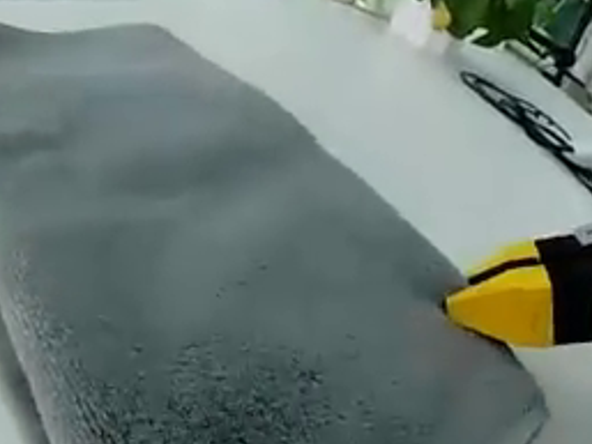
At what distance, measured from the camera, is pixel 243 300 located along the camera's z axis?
16.4cm

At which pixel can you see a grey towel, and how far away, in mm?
[183,242], 175 mm

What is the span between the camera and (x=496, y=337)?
195 mm

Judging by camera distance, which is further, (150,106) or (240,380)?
(150,106)

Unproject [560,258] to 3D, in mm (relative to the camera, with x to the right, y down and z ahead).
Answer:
(121, 11, 197)

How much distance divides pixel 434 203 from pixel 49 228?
0.256m

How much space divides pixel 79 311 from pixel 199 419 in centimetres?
4.8

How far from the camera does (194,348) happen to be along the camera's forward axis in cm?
14.1

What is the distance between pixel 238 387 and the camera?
13.7 cm

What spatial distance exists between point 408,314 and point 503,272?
53mm

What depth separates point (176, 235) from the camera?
176mm

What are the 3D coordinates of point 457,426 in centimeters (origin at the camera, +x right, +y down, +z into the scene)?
(6.2, 6.9, 15.9)

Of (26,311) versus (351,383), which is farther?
(351,383)

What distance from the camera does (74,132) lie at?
0.204 metres

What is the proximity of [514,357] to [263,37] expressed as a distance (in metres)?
0.407

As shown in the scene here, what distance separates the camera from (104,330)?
0.131m

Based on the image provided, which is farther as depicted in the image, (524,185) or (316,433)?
(524,185)

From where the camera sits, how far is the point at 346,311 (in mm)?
180
